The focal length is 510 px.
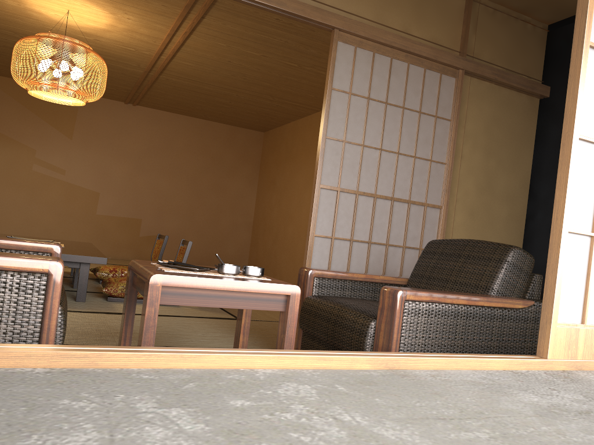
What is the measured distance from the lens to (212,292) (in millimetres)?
1754

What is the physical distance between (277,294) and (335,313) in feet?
1.53

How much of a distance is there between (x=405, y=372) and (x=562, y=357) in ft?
2.02

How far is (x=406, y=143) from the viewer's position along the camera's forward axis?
4387 millimetres

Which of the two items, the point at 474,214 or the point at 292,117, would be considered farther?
the point at 292,117

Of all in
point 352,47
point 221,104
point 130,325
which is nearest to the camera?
point 130,325

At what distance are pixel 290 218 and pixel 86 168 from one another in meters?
3.27

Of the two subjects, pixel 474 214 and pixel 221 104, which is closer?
pixel 474 214

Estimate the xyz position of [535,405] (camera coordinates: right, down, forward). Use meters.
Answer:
(0.51, 0.37, 1.10)

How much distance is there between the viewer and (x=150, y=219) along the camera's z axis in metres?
8.43

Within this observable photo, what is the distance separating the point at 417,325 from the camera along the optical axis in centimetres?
194

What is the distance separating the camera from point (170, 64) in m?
5.95

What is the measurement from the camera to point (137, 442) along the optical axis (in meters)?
0.68

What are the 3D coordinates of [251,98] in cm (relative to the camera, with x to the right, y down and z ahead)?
(-62, -183, 698)

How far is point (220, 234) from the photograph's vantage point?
8933 millimetres

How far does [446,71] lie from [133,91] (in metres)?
5.22

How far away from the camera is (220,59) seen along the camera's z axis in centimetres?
556

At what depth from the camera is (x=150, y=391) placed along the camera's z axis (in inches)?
34.8

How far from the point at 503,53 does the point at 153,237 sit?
20.6 feet

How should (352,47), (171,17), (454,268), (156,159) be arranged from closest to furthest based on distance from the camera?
(454,268) → (352,47) → (171,17) → (156,159)

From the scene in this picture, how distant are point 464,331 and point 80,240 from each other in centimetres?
719

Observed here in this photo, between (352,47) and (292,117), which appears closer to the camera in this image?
(352,47)

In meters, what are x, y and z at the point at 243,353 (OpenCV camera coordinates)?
(-0.12, 0.26, 1.12)
